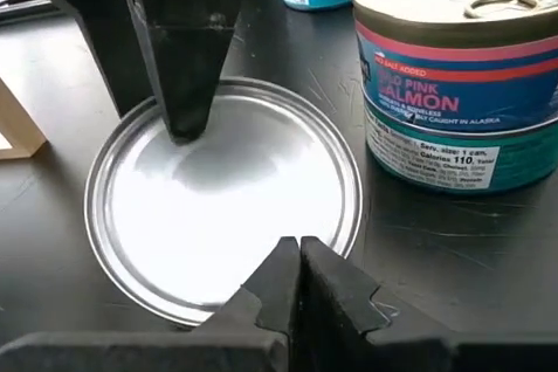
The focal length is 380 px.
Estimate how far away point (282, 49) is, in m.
0.26
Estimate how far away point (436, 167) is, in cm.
14.5
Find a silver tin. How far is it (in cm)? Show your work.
Position in the image: (195, 204)
Opposite edges: (93, 248), (340, 136)
Span in the image = sqrt((340 - 93)^2 + (248 - 136)^2) = 271 px
Physical span: about 8.2 cm
Distance = focal length * physical span / span in the image = 380 * 8.2 / 271 = 11.5 cm
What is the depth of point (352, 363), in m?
0.06
